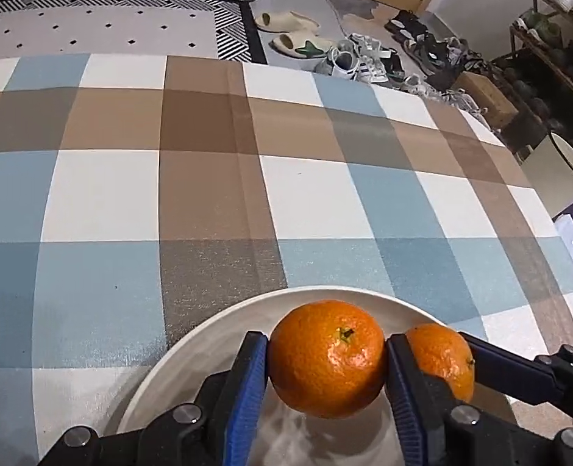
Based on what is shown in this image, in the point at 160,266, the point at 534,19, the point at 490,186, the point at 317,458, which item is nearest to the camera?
the point at 317,458

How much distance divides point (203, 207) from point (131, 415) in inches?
4.80

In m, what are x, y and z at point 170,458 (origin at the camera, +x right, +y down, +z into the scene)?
(-0.026, 0.048, 0.068)

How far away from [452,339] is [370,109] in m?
0.241

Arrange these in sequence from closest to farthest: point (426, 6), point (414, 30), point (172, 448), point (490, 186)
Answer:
1. point (172, 448)
2. point (490, 186)
3. point (414, 30)
4. point (426, 6)

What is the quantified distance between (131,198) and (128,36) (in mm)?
1110

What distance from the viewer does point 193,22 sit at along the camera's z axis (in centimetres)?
115.9

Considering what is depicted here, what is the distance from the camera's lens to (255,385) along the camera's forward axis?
0.342ft

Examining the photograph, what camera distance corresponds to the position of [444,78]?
4.507ft

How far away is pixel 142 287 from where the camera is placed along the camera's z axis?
17.0cm

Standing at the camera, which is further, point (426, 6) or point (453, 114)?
point (426, 6)

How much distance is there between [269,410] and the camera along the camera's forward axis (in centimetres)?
15.1

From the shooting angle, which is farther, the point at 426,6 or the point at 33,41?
the point at 426,6

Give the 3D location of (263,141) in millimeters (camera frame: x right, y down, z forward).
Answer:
(-17, -63, 252)

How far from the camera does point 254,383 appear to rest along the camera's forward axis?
105 mm

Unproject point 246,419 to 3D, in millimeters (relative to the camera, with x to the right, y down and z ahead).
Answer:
(-12, 49, 91)

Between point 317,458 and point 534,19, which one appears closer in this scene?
point 317,458

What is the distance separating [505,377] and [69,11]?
5.032 ft

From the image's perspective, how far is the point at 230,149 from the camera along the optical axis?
238mm

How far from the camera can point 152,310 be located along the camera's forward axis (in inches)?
6.51

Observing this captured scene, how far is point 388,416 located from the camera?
164 millimetres

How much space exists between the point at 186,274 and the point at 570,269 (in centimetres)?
35.9

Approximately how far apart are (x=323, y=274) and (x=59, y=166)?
0.168 meters
